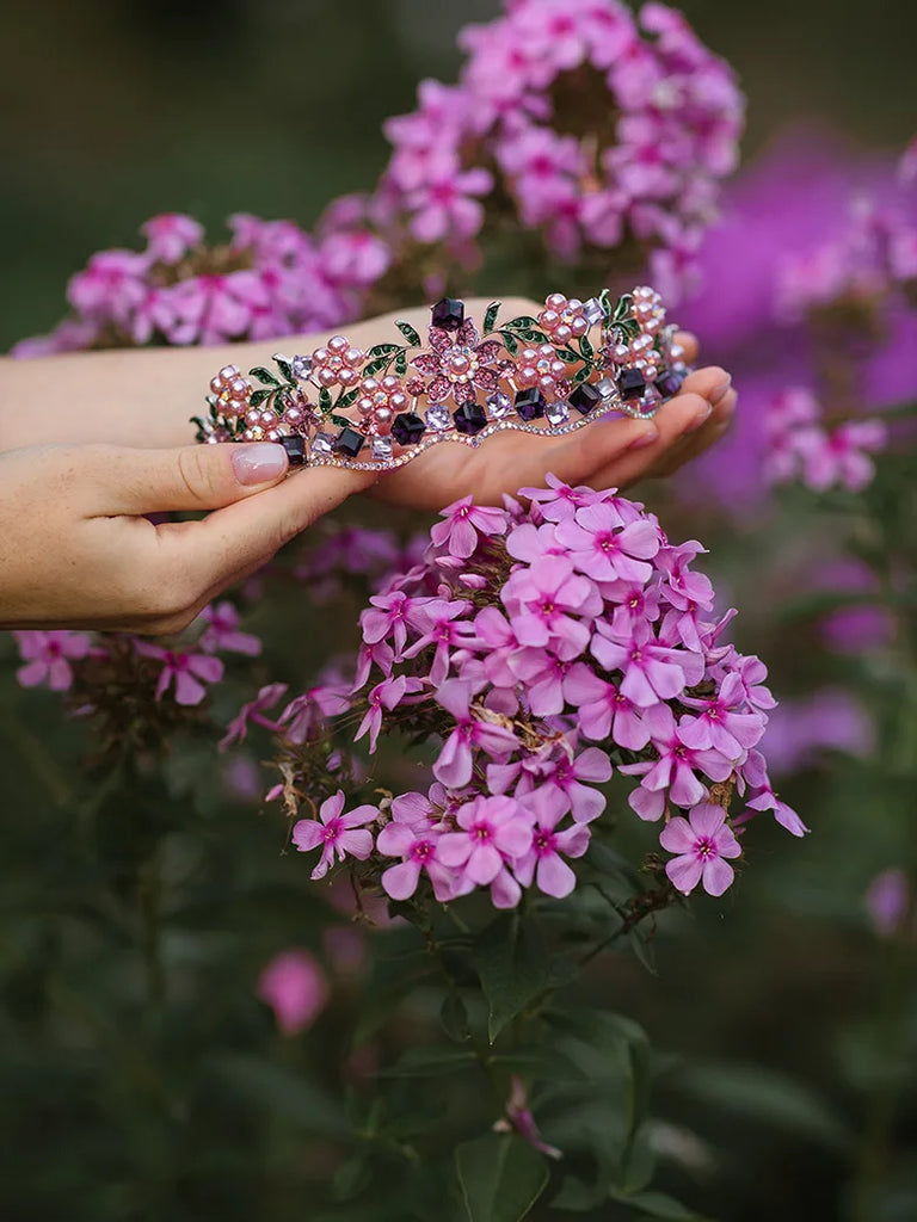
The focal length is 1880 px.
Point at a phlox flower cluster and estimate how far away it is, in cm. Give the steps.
Location: (551, 704)
Endpoints: (294, 828), (733, 612)
Span in the image = √((733 - 294)² + (828 - 612)²) = 489 px
True span ≈ 12.8 cm
Depth = focal length × true span / span in the image = 1880 × 12.8 / 489 = 49.2 cm
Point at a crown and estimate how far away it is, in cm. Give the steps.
Location: (453, 382)
Endpoints: (192, 421), (679, 349)
Span in the image = √((679 - 192)² + (421 - 349)²) = 492 px
True span ≈ 14.7 cm
Depth = focal length × true span / span in the image = 1880 × 14.7 / 492 = 56.2 cm
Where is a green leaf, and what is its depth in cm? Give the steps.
Location: (510, 968)
Endpoints: (492, 1042), (514, 912)
Span in the image = √((514 - 492)² + (1042 - 912)²) = 132 px
True span ≈ 3.6 cm
Depth = focal length × true span / span in the image = 1880 × 3.6 / 132 = 51.3 cm
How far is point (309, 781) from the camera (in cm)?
52.4
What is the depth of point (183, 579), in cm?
52.6
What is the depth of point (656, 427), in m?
0.58
